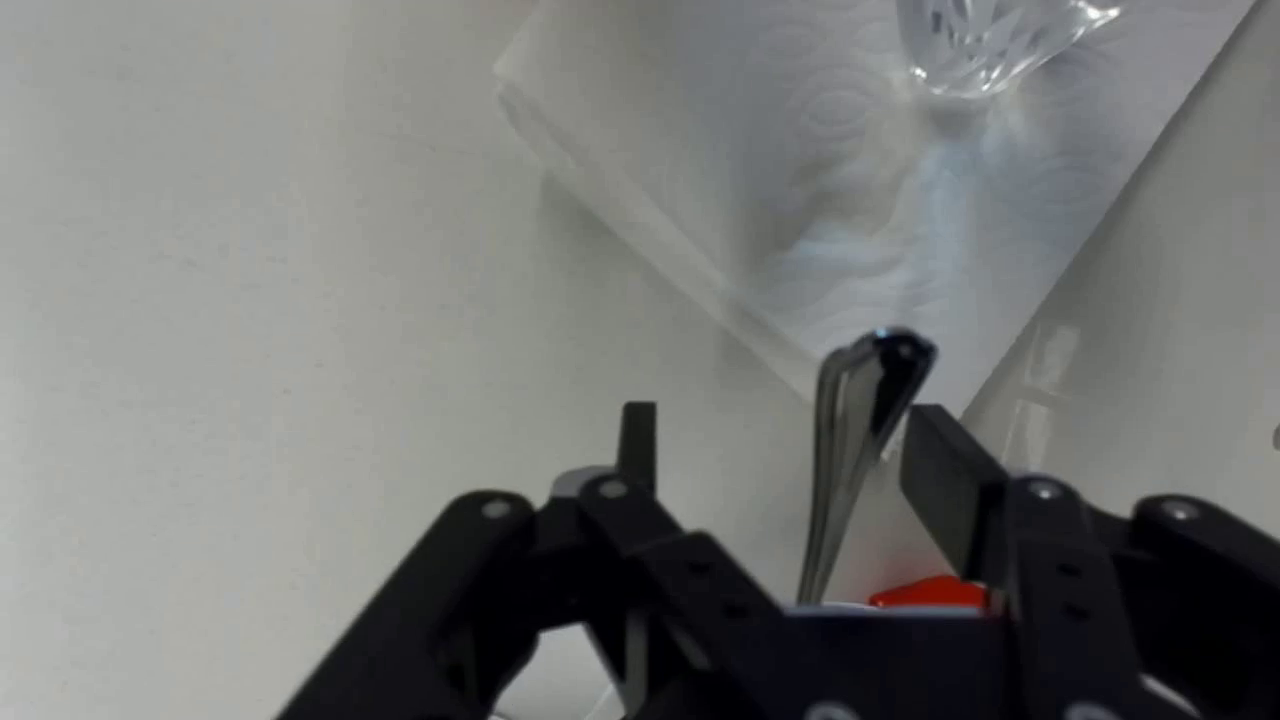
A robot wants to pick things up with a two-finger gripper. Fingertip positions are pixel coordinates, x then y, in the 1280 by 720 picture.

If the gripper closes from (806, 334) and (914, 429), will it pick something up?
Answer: Yes

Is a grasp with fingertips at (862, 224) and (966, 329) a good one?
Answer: No

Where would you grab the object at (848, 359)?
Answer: [[813, 332], [912, 426]]

